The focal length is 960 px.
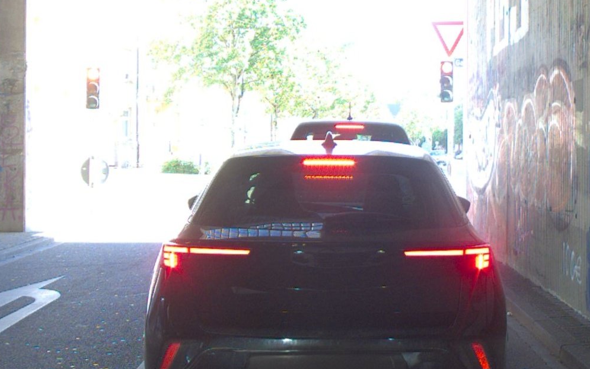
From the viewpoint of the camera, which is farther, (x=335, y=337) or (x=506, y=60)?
(x=506, y=60)

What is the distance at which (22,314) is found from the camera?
8805 millimetres

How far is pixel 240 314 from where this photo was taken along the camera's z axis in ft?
14.4

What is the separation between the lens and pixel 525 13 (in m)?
10.8

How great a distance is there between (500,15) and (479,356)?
28.6ft

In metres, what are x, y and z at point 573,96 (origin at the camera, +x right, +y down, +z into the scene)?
(2.58, -0.77, 8.68)

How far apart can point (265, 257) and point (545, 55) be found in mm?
6341

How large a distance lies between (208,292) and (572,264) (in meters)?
5.16

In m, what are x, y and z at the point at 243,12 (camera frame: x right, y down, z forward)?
(-2.96, -9.43, 55.27)

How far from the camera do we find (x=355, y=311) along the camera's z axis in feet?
14.0

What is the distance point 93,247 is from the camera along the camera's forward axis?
14577 millimetres

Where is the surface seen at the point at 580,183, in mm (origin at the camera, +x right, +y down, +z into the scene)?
(2578, -2, 8499)

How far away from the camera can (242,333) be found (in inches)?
169

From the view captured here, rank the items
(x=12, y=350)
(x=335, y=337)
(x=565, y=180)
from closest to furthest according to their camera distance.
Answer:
(x=335, y=337) < (x=12, y=350) < (x=565, y=180)

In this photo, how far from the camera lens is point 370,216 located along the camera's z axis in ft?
14.3

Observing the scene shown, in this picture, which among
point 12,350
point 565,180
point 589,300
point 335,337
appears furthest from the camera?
point 565,180

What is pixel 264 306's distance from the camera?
4.35 m

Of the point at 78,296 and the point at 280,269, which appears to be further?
the point at 78,296

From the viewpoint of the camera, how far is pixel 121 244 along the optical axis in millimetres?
15163

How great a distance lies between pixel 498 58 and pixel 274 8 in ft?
140

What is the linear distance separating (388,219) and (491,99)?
9287mm

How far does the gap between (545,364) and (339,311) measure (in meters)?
3.07

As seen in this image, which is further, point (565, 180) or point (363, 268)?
point (565, 180)
